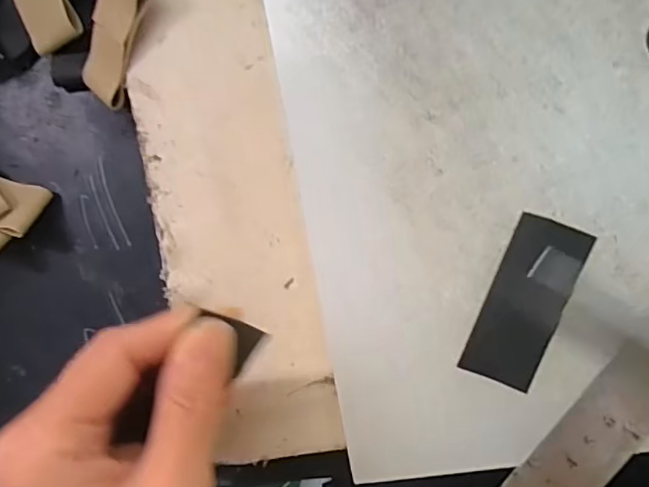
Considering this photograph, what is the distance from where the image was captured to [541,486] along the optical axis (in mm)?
192

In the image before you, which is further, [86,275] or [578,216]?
[86,275]

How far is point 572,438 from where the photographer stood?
0.192 metres

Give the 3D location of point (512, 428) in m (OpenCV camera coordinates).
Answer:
(0.068, 0.067, 0.195)

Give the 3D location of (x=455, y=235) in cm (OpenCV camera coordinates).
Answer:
(4.8, -0.2, 20.5)

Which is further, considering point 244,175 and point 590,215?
point 244,175

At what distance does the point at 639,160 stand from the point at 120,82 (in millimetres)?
216

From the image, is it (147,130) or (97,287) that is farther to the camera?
(97,287)

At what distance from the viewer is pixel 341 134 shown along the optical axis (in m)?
0.212

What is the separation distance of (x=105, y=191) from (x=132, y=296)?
0.056 m

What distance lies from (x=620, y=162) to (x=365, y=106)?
92mm

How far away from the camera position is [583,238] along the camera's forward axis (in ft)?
0.637

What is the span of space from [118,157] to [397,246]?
6.23 inches

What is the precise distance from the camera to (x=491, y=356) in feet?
0.652

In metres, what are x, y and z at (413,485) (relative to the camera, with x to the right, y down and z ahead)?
(0.054, 0.147, 0.322)

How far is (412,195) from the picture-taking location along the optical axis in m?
0.208

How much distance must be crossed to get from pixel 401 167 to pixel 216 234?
8.6 cm

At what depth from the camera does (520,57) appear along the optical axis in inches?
8.06

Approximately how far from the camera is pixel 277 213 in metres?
0.239

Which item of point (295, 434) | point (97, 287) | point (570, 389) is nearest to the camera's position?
point (570, 389)

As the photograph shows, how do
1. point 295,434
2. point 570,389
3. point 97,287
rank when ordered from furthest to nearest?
point 97,287 > point 295,434 > point 570,389

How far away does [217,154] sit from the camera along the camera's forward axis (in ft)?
0.802

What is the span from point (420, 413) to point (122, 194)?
0.183 m
